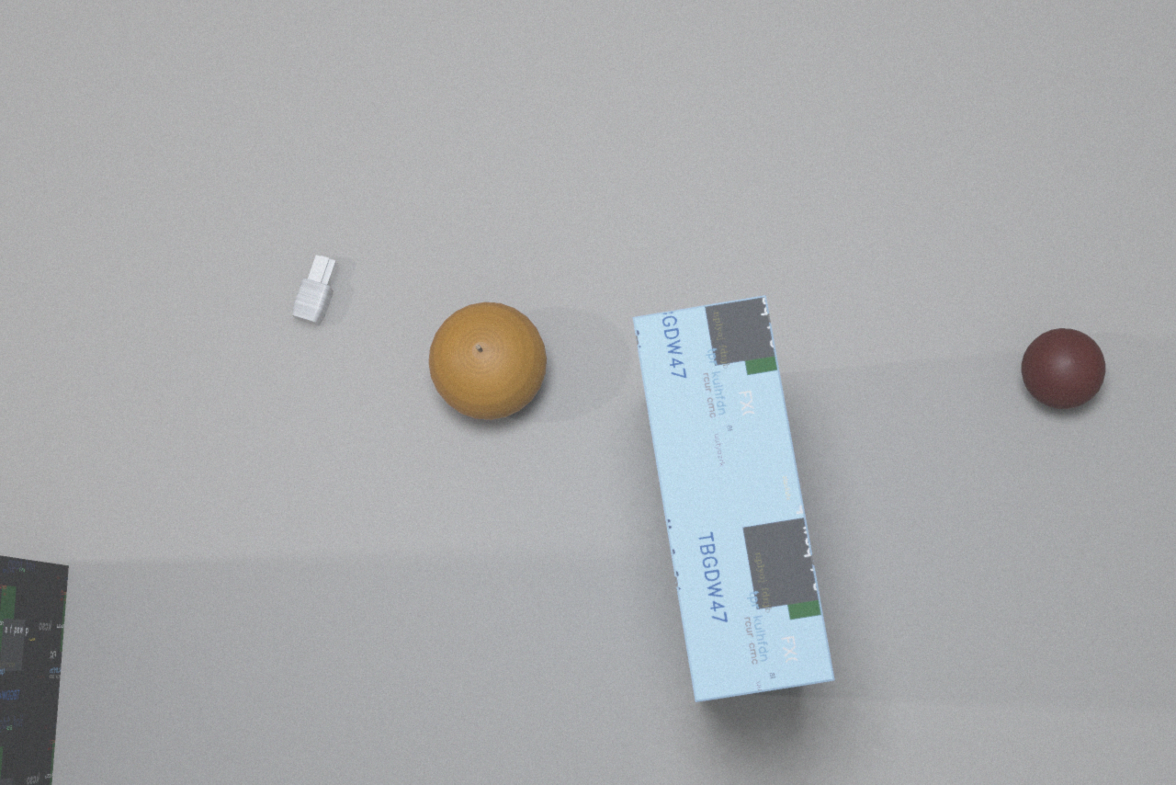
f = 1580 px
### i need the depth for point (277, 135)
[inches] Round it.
approx. 36in

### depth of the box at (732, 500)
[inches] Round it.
approx. 26in

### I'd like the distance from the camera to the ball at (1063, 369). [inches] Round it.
approx. 32in

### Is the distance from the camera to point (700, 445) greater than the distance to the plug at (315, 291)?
nope

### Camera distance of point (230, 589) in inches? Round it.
approx. 34in

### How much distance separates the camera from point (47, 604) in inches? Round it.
approx. 33in

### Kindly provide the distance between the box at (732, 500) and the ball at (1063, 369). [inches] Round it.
approx. 10in

